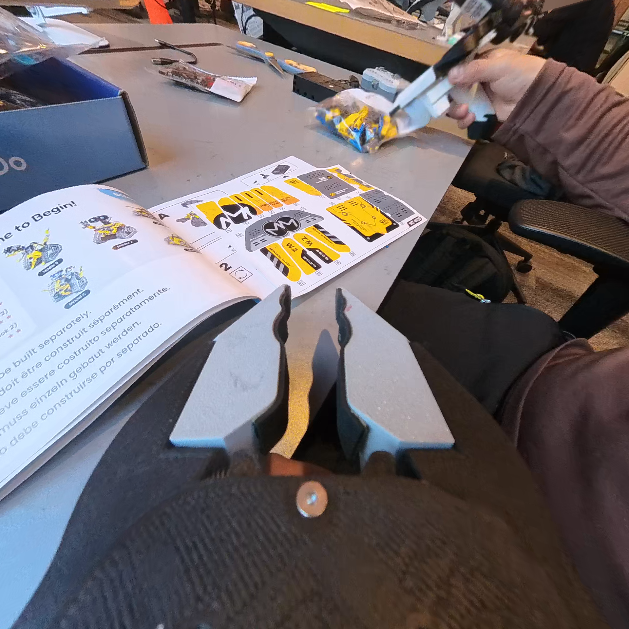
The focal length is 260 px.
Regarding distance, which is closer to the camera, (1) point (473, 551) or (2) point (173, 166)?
(1) point (473, 551)

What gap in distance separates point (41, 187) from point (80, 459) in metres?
0.203

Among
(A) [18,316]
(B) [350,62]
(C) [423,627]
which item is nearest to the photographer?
(C) [423,627]

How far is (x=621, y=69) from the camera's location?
451.8cm

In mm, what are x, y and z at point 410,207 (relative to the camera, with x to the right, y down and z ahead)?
(102, -113, 280)

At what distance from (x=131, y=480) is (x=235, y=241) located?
0.557 feet

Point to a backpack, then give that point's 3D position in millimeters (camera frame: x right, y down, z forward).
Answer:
[459, 262], at (409, -147, 743)

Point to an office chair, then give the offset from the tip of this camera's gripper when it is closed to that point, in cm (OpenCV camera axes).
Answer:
(561, 221), offset (28.6, -9.3, 15.3)

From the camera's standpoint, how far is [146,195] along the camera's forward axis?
0.225m

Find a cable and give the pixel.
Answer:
[177,51]

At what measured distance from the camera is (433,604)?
0.127 feet

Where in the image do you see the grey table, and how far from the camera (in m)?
[204,136], 0.308 m

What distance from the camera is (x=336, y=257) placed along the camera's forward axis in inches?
8.22

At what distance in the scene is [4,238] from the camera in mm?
138

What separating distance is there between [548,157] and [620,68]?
7.572m

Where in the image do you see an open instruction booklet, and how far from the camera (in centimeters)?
[85,289], 12.7 centimeters

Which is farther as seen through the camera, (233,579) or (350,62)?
(350,62)

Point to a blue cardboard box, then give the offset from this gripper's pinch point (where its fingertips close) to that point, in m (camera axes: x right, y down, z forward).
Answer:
(68, 136), offset (-0.178, -0.114, 0.039)

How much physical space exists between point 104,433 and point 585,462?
0.909 feet

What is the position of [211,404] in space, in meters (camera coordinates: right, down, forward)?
(-0.028, 0.025, 0.072)

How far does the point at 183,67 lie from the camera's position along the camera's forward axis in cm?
41.5

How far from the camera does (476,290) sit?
75.0 centimetres

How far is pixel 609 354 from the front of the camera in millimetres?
219
